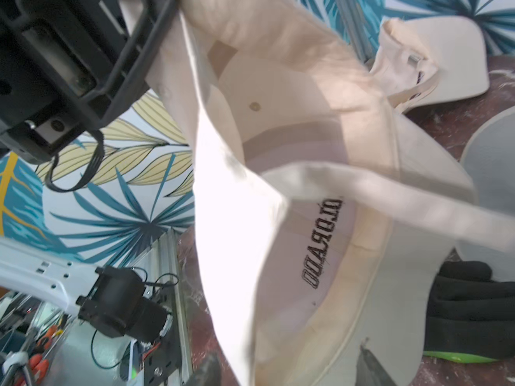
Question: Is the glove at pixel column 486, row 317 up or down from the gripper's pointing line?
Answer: down

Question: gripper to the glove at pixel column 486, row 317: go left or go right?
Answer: right

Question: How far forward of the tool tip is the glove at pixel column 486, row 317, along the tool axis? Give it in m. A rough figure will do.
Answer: 0.11 metres

